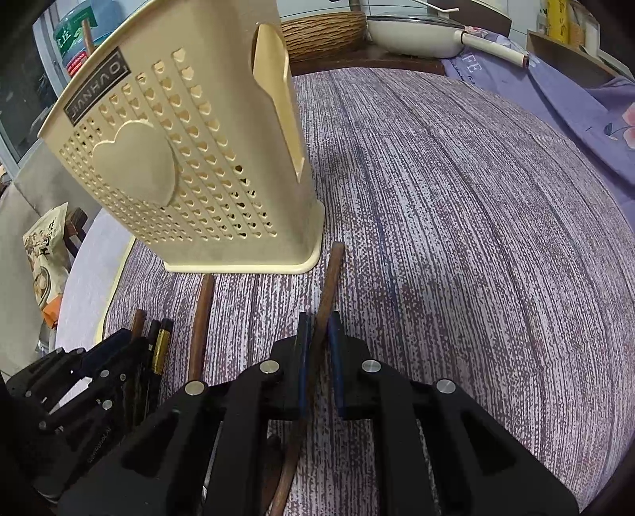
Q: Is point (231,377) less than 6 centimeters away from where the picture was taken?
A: No
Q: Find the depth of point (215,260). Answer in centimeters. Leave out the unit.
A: 15.4
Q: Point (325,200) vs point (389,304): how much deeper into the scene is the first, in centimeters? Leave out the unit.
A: 5.5
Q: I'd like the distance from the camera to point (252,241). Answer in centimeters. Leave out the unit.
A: 13.0
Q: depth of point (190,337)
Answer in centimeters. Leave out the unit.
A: 13.8
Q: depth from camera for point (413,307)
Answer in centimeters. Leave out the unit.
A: 12.4
